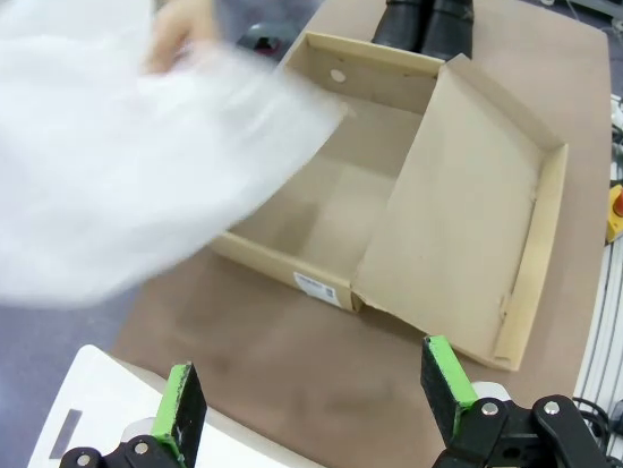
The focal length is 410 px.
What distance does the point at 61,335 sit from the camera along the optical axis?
1.63 m

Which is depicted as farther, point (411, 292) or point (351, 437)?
point (351, 437)

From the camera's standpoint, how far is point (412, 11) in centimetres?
61.0

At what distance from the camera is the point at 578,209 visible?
51.1 centimetres

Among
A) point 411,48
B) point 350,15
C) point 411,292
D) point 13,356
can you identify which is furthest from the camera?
point 13,356

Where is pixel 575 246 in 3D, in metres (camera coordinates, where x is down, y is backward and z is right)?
(0.019, -0.491, 0.368)

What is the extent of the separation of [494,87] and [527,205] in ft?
0.55

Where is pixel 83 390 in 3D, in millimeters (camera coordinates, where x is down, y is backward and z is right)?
(179, -393, -257)

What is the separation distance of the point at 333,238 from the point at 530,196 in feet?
0.95

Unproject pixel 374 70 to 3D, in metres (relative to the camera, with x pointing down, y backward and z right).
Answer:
(-0.238, -0.566, 0.093)

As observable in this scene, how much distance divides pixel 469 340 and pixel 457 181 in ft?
0.60

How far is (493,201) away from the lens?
47.7 centimetres

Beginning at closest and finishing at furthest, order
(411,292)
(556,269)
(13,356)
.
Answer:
(411,292) → (556,269) → (13,356)

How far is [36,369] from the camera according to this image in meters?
1.58

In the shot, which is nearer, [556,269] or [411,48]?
[556,269]

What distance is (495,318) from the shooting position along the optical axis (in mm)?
469

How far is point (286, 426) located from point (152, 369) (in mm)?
200

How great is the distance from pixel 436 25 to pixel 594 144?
327 millimetres

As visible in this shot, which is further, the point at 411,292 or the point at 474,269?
the point at 474,269

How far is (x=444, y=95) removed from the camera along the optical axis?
1.561ft

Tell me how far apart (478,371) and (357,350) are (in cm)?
15.2

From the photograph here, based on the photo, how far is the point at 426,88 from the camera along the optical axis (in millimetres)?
553

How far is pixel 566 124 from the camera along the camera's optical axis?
1.864 ft
